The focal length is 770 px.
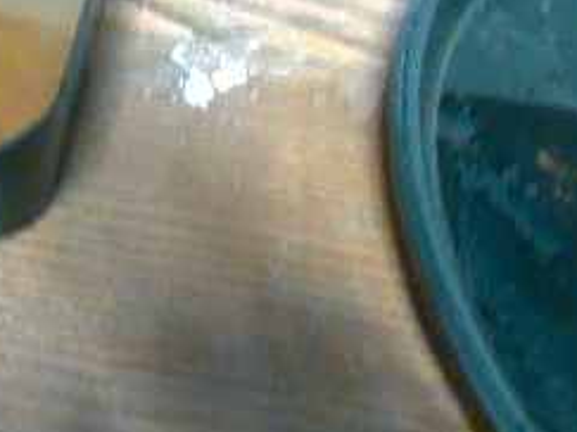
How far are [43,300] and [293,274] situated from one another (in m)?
0.064

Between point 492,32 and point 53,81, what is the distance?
14.6cm

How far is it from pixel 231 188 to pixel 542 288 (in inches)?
3.51

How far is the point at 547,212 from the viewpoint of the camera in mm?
224

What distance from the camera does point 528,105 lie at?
0.813 feet

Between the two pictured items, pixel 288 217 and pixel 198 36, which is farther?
pixel 198 36

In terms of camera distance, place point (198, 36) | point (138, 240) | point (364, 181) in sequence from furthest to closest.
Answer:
point (198, 36) > point (364, 181) > point (138, 240)

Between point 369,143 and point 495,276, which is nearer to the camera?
point 495,276

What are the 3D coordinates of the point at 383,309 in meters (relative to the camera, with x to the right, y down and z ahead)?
(0.025, 0.024, 0.201)

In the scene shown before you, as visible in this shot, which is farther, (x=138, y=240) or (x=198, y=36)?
(x=198, y=36)

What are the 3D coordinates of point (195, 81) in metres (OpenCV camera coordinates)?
(-0.029, -0.041, 0.239)

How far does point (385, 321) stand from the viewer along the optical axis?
200 mm

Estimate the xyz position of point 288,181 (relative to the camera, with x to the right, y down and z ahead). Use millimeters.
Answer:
(0, -10, 222)

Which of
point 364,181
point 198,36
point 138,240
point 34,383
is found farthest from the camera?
point 198,36

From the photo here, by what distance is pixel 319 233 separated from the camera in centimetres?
21.3

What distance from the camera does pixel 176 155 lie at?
0.221 m

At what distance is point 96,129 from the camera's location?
22.3cm

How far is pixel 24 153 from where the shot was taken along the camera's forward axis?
17.6cm

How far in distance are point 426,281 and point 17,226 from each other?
10.5 centimetres

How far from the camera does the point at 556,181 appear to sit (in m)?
0.232

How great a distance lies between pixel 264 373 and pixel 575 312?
85 millimetres

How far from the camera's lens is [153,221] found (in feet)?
0.678
